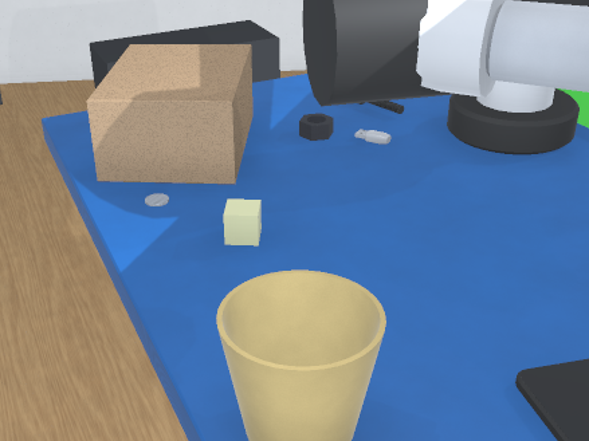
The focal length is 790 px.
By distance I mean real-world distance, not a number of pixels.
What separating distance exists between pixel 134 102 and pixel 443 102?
382 millimetres

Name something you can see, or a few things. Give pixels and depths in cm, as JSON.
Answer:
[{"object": "block", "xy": [242, 223], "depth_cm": 63.3}, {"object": "box", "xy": [173, 114], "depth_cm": 70.8}, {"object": "nut", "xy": [315, 126], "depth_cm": 82.1}]

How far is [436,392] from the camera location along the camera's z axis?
0.491 m

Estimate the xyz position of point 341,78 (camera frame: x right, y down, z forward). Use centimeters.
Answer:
(3.0, -9.1, 51.5)

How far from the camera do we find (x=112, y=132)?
0.719 metres

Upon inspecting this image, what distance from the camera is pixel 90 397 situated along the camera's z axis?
68.50 inches

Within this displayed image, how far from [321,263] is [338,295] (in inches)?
6.37

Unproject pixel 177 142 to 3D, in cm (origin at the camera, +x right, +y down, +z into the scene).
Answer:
(-10.7, -7.1, 72.1)

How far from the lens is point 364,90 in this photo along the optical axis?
1.737 feet

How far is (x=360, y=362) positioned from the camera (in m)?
0.398

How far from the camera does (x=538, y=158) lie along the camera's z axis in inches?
31.02

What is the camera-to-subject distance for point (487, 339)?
0.538 metres

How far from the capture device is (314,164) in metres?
0.778
